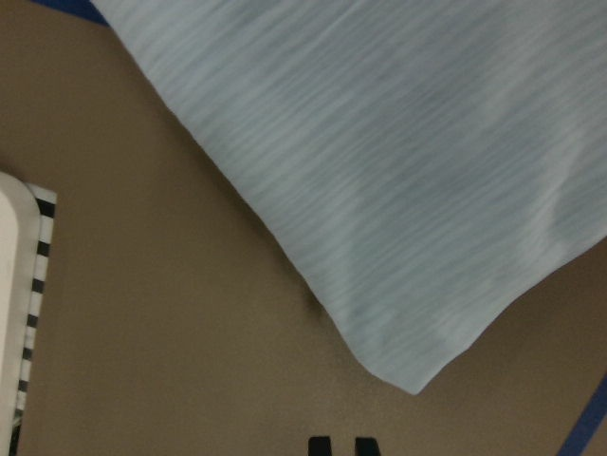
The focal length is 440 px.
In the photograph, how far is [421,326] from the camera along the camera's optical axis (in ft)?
0.573

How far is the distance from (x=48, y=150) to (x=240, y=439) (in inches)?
6.33

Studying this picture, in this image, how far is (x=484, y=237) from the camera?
165 millimetres

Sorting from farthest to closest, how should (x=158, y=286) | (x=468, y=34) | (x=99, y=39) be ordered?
1. (x=158, y=286)
2. (x=99, y=39)
3. (x=468, y=34)

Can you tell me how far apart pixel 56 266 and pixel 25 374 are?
0.207ft

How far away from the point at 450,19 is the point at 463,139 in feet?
0.134

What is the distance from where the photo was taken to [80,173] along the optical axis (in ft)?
0.622

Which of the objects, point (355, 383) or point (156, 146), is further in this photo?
point (355, 383)

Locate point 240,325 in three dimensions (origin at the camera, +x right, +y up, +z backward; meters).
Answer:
(-0.030, -0.045, -0.201)

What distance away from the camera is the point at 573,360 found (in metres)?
0.193

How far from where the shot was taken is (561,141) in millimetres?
158

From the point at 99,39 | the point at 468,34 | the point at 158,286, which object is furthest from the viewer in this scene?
the point at 158,286

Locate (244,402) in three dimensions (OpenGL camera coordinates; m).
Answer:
(-0.029, -0.084, -0.211)

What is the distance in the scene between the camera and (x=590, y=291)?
0.184m

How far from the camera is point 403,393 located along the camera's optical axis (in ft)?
0.668

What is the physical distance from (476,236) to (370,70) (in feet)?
0.238

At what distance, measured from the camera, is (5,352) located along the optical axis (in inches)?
7.96

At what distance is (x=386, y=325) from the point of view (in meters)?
0.176

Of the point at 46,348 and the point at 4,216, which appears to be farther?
the point at 46,348

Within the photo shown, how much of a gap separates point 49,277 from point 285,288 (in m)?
0.110

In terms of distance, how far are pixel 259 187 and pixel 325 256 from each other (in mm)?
37

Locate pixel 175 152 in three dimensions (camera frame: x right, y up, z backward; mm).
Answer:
(-54, 31, -184)
